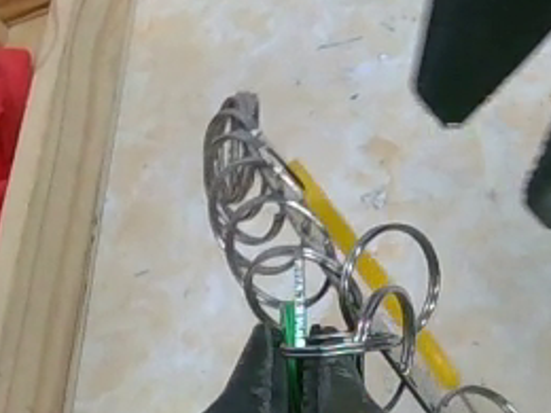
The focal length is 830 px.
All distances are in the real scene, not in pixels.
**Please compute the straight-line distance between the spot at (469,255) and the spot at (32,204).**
approximately 0.194 metres

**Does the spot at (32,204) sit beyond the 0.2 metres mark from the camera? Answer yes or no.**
yes

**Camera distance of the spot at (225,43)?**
approximately 0.462 metres

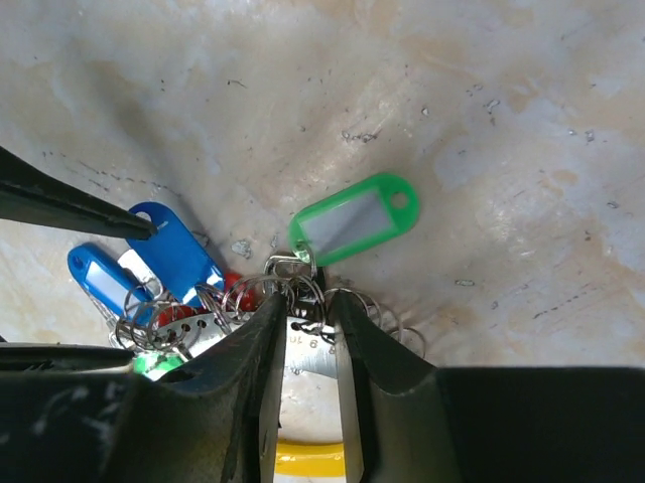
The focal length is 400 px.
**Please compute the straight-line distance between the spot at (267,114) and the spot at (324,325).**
approximately 0.081 metres

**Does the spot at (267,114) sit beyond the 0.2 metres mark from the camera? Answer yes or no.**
no

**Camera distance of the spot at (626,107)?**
approximately 0.106 metres

